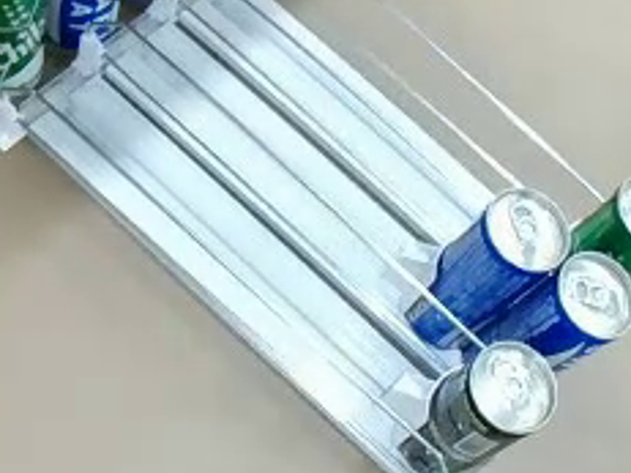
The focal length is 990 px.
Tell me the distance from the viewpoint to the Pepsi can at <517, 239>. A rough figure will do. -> 0.53 metres
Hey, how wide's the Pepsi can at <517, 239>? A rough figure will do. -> 0.05 metres
